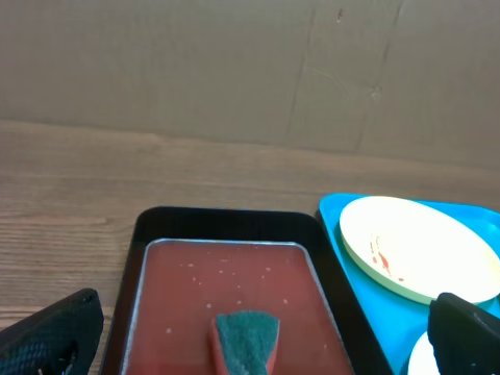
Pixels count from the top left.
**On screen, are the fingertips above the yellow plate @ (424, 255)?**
no

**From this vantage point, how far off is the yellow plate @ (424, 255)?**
40.8cm

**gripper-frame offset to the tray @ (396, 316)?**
12.5cm right, then 17.9cm down, then 16.5cm forward

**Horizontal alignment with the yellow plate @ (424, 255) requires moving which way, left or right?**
right

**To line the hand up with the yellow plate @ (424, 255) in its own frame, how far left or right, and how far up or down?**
19.1cm right, then 18.0cm down

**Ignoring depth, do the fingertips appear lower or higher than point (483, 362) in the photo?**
higher

